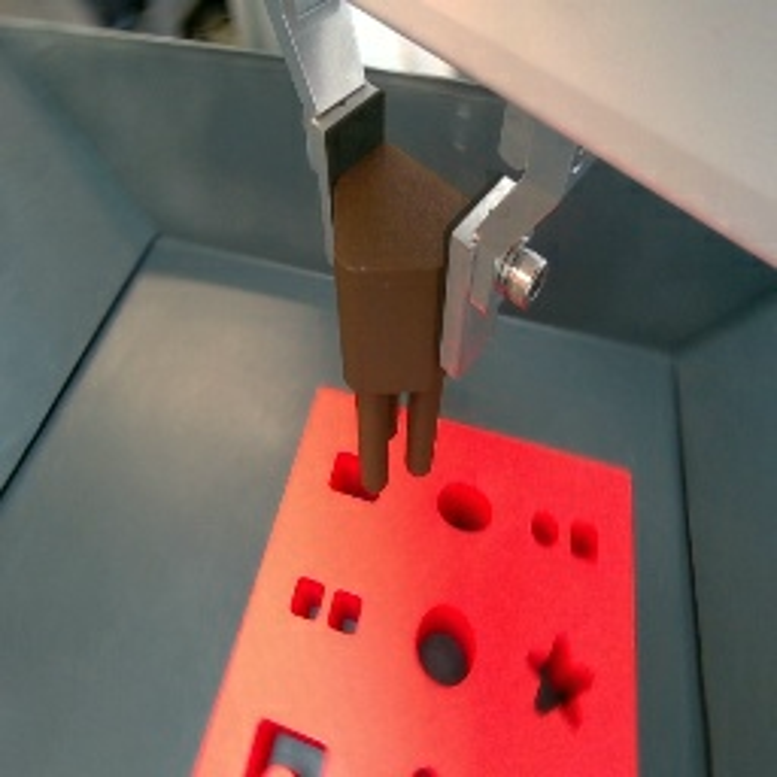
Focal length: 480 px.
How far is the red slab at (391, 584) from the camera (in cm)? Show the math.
Actual size ≈ 23.6 cm
Opposite edges: (256, 584), (632, 584)
Apparent size = 632 - 256 = 376 px
Depth = focal length × actual size / apparent size = 480 × 23.6 / 376 = 30.1 cm
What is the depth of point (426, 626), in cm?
30.5
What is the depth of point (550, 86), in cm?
7.2
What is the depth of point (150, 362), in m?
0.445
